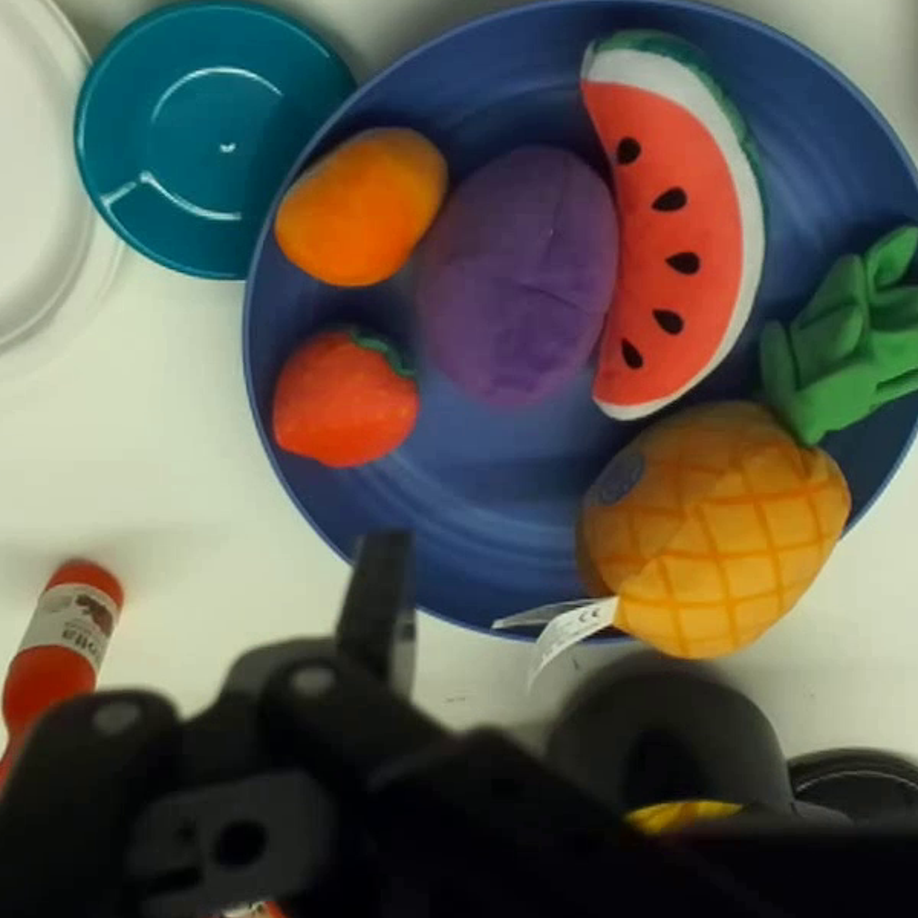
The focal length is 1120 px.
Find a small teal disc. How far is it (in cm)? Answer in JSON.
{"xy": [198, 141], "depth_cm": 39.0}
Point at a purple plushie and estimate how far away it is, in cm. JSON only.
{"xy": [514, 277], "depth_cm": 35.4}
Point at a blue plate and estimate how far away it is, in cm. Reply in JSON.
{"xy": [490, 508], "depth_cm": 46.7}
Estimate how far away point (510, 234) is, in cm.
35.4
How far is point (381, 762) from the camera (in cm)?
9.8
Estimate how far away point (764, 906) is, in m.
0.08
